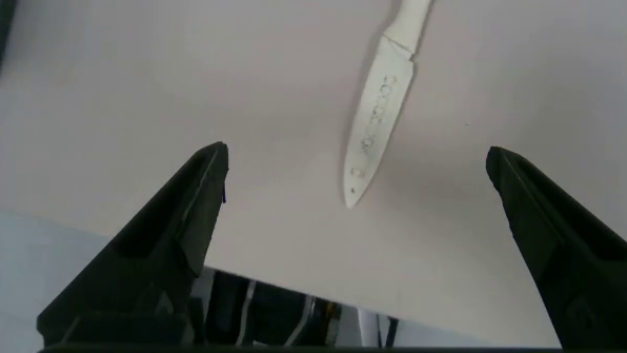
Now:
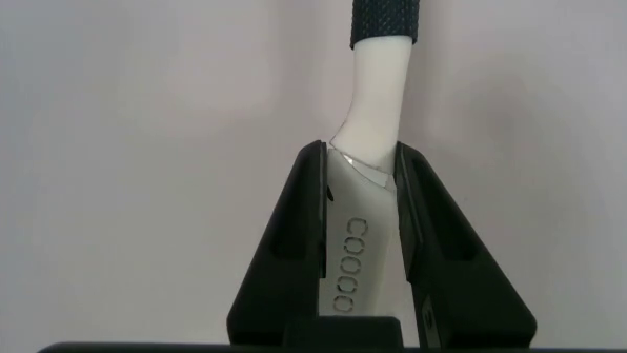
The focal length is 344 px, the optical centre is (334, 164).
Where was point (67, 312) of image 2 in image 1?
[180, 129]
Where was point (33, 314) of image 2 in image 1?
[159, 130]
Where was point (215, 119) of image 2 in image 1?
out of view
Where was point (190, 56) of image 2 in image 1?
out of view
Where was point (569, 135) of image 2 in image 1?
out of view
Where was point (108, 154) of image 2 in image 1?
[197, 22]
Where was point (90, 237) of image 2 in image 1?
[191, 79]
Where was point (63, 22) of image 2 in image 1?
out of view
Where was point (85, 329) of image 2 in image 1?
[193, 139]
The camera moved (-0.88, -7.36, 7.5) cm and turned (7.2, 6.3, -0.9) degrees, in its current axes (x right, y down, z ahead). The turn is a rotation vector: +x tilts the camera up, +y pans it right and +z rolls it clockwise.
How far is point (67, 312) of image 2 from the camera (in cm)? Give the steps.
Same point in image 1: (180, 129)
Lens distortion: small
Corrected for the turn = (180, 129) rotated by (-7.2, -6.3, 0.9) degrees = (133, 169)
Shift in y = 169 − 312 = -143 px
Pixels from centre = 169 − 164 = 5 px
Depth = (focal length × move down − pixels from centre × move ahead) / shift = (344 × (-7.36) − 5 × 7.5) / (-143) = (-2531.84 − 37.5) / (-143) = -2569.34 / (-143) = 18.0 cm
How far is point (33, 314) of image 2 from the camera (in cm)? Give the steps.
Same point in image 1: (159, 130)
Lens distortion: small
Corrected for the turn = (159, 130) rotated by (-7.2, -6.3, 0.9) degrees = (110, 169)
Shift in y = 169 − 314 = -145 px
Pixels from centre = 169 − 164 = 5 px
Depth = (focal length × move down − pixels from centre × move ahead) / shift = (344 × (-7.36) − 5 × 7.5) / (-145) = (-2531.84 − 37.5) / (-145) = -2569.34 / (-145) = 17.7 cm
